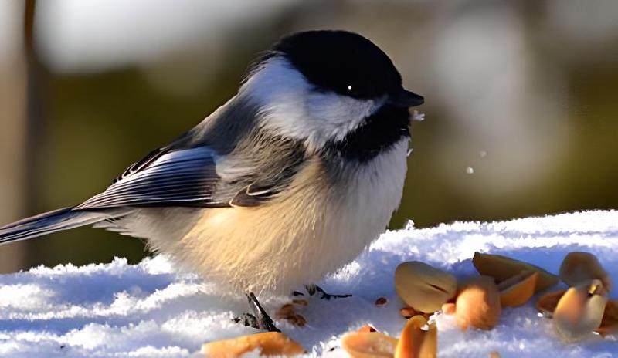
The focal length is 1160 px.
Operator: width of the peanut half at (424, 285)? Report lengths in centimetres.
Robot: roughly 0.9 cm
